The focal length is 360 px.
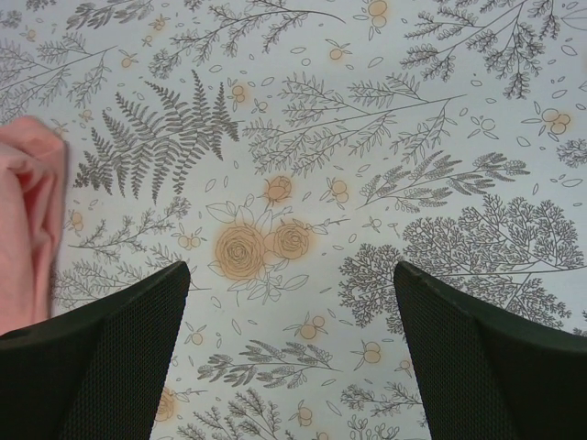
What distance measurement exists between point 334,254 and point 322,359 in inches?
3.01

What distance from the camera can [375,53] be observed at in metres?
0.254

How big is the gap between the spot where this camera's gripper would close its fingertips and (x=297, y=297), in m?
0.119

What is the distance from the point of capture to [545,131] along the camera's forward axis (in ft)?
0.748

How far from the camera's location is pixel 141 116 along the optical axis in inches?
11.67

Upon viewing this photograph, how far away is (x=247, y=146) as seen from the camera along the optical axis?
0.274 metres

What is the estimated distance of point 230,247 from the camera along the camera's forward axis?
0.276 meters

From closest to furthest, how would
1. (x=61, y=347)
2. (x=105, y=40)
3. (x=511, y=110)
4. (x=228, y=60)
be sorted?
(x=61, y=347) → (x=511, y=110) → (x=228, y=60) → (x=105, y=40)

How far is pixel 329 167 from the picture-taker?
0.852ft

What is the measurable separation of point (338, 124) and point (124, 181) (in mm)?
182

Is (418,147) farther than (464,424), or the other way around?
(418,147)

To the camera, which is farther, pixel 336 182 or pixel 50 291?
pixel 50 291

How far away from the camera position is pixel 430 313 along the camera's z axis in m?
0.109

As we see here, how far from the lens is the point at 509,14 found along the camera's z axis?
234mm

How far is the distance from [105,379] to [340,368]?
0.199m

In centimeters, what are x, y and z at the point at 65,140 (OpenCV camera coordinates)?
(-20.1, -7.3, 31.4)

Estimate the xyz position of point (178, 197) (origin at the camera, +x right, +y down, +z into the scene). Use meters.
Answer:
(-0.092, -0.021, 0.287)

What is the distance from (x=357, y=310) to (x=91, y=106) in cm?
27.8

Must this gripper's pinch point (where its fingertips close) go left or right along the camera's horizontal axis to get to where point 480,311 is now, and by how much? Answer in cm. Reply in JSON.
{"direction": "right", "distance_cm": 4.9}

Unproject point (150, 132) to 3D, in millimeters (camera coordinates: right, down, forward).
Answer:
(-117, -75, 294)

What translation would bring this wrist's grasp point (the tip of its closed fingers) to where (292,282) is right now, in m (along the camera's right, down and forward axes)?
(0.000, 0.024, 0.115)

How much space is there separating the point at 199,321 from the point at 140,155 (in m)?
0.143

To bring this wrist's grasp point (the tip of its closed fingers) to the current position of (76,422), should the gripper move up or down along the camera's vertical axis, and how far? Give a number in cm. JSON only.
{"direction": "down", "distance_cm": 2.2}

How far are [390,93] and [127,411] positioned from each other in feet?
0.781

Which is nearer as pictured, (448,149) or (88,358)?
(88,358)

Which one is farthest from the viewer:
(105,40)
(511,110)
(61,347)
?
(105,40)

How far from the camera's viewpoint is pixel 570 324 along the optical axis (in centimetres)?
22.3
